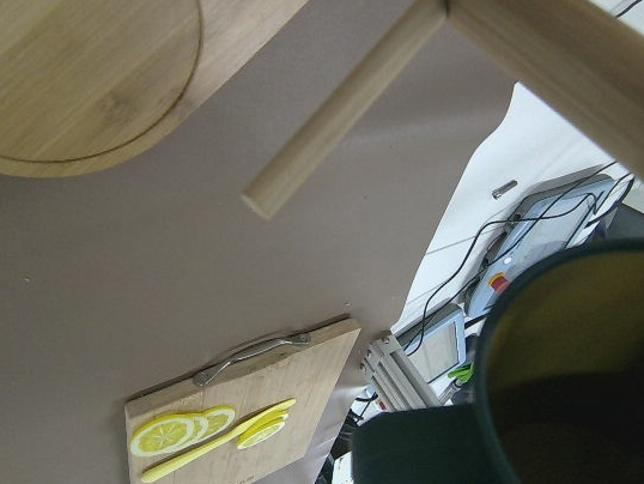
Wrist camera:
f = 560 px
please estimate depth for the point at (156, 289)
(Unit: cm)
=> 39cm
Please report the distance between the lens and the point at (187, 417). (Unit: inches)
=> 20in
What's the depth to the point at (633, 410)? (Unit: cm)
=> 17cm
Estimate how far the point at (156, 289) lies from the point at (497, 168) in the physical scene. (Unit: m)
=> 0.52m
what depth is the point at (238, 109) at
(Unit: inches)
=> 12in
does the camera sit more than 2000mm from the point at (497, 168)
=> Nope
